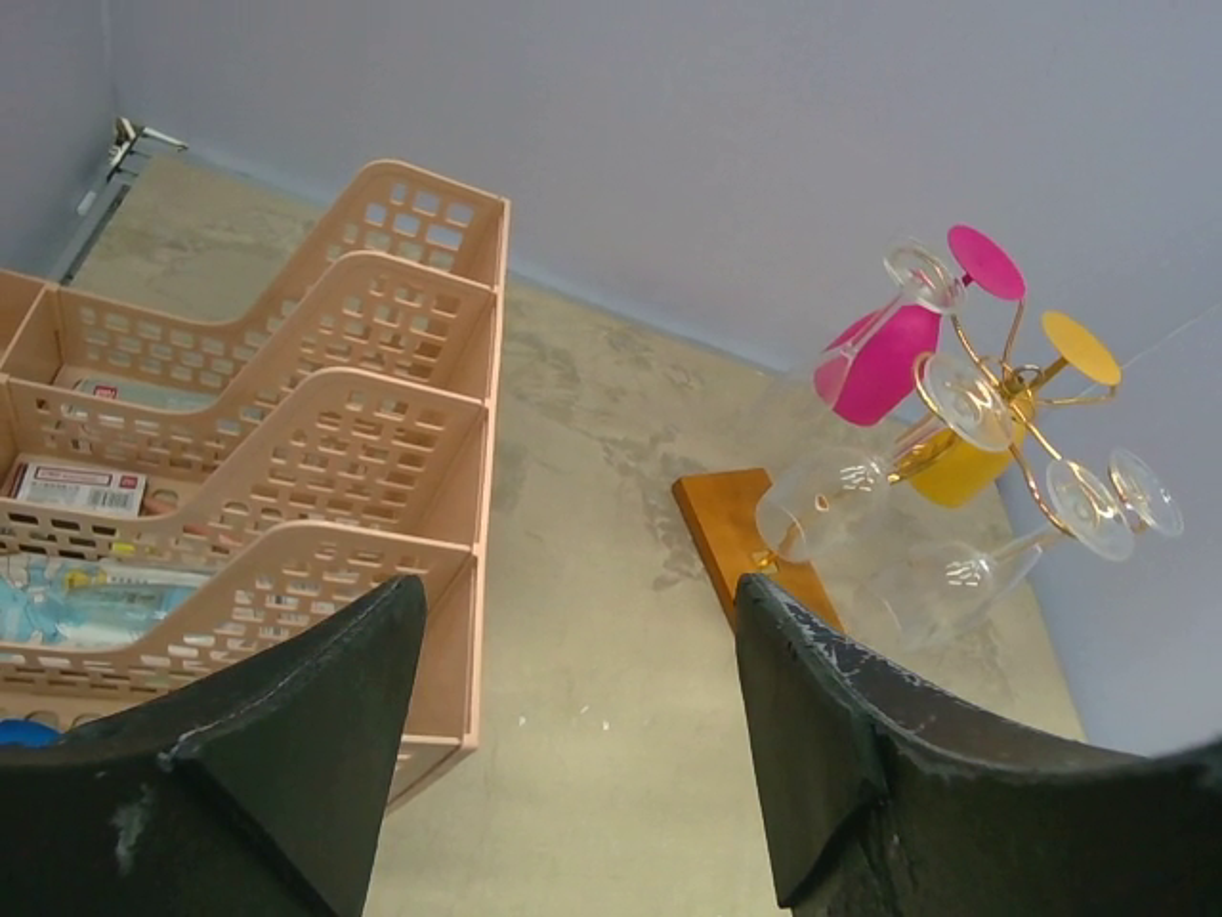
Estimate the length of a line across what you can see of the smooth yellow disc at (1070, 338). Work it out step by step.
Physical size: about 7.6 cm
Opposite edges: (1044, 312), (1117, 385)
Size in pixels = sqrt((1117 - 1044)^2 + (385 - 312)^2) = 103 px
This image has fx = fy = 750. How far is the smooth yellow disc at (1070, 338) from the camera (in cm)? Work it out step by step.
Distance = focal length * physical size / size in pixels = 750 * 7.6 / 103 = 55.3 cm
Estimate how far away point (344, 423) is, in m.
0.367
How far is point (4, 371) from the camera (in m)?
0.464
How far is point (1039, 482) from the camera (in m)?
0.440
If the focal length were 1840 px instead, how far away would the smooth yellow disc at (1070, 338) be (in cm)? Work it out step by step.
Distance = focal length * physical size / size in pixels = 1840 * 7.6 / 103 = 135.8 cm
